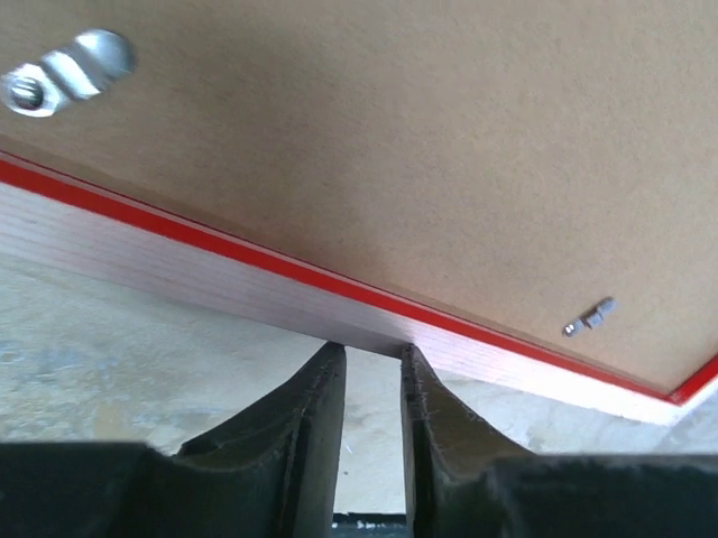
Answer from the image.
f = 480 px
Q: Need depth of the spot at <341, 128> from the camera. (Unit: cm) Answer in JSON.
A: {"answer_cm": 11.0}
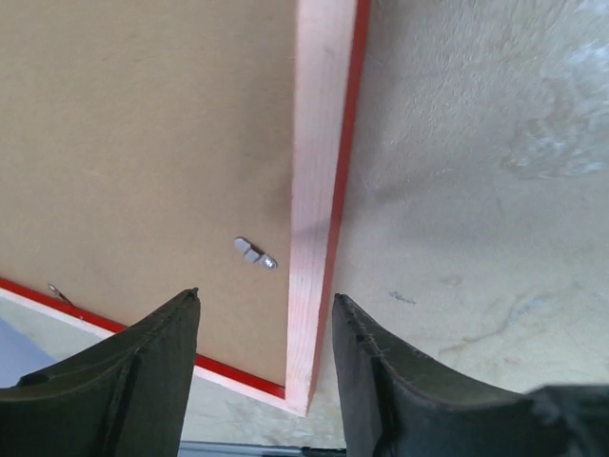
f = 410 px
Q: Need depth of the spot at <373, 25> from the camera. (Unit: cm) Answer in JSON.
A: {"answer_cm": 12.3}
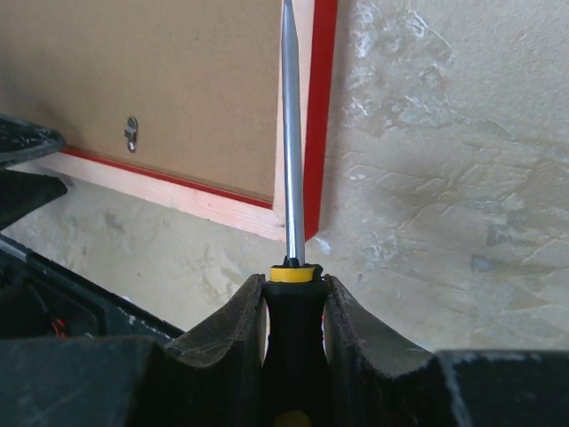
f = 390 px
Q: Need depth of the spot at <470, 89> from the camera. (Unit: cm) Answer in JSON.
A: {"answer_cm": 14.5}
